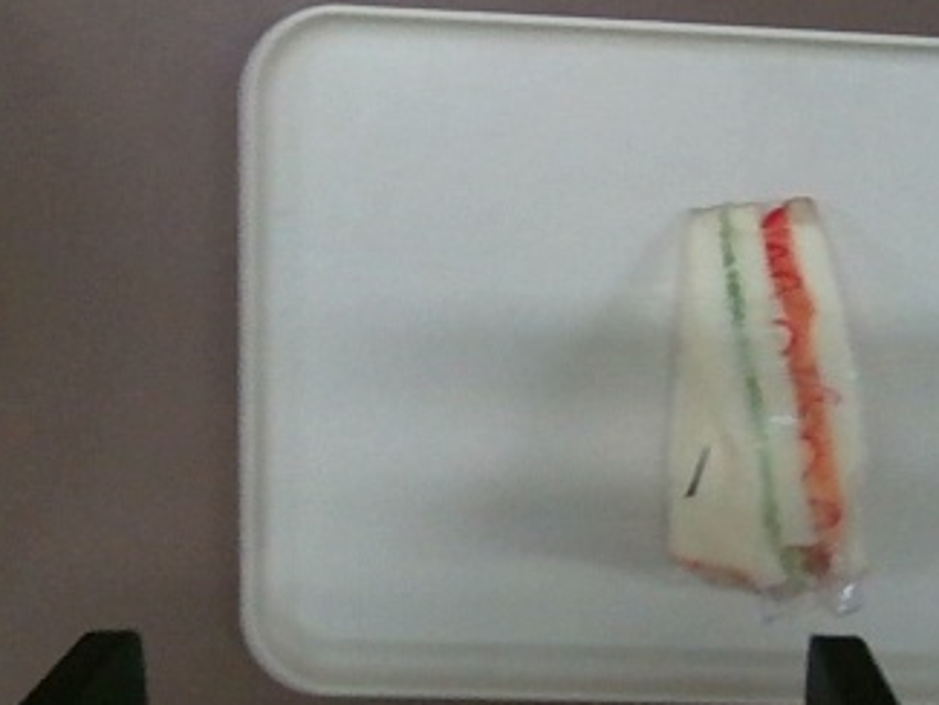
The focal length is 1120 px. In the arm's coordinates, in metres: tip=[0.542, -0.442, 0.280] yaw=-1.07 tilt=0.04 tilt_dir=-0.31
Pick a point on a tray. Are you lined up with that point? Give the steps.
Tray: pixel (443, 304)
Going straight down, the gripper lands at: (512, 329)
Gap right in the picture ≈ -0.026 m
Gap up in the picture ≈ 0.011 m
Picture right, in the arm's axes = (cos(yaw), sin(yaw)) = (cos(-1.07), sin(-1.07)) = (0.480, -0.877)
Picture up, in the arm's axes = (-sin(yaw), cos(yaw)) = (0.877, 0.480)
Move = gap right · picture right + gap up · picture up = -0.026 · (0.480, -0.877) + 0.011 · (0.877, 0.480) = (-0.003, 0.028) m
Goal = tip + move = (0.542, -0.442) + (-0.003, 0.028) = (0.539, -0.414) m
Distance to move = √((-0.003)² + 0.028²) = 0.028 m
Lined up (within 0.02 m)? 0.028 ≥ 0.02, so no
